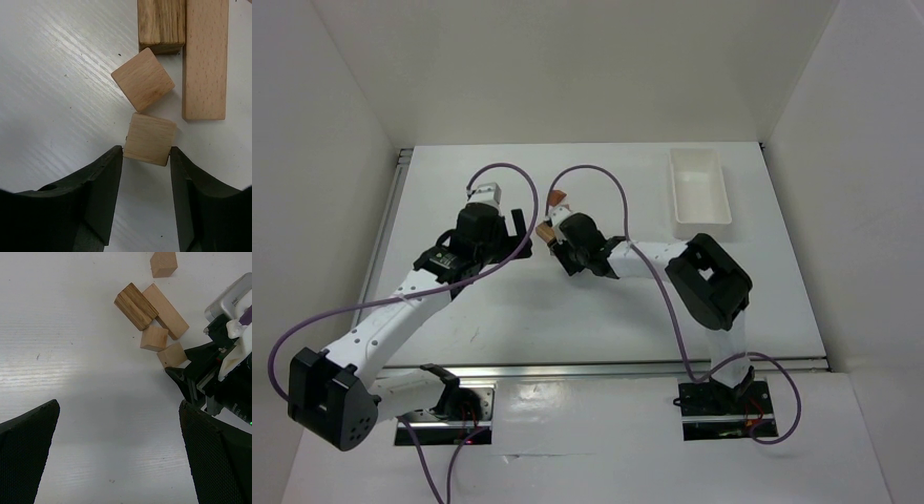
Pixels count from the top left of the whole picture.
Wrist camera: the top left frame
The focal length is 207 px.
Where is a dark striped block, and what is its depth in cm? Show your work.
Position in the image: (161, 24)
Edges: (138, 27), (185, 27)
Span in the image = 185 − 138 = 47 px
Physical span ≈ 3.0 cm
Depth = focal length × physical span / span in the image = 207 × 3.0 / 47 = 13.2 cm
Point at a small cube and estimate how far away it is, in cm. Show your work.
Position in the image: (149, 137)
Edges: (127, 133), (172, 144)
Span in the image = √((172 − 127)² + (144 − 133)²) = 46 px
Physical span ≈ 3.0 cm
Depth = focal length × physical span / span in the image = 207 × 3.0 / 46 = 13.5 cm
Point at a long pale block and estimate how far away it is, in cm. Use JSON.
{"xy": [205, 58], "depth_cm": 14.6}
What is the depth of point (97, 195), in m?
0.085
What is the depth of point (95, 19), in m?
0.152
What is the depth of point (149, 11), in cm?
12.7
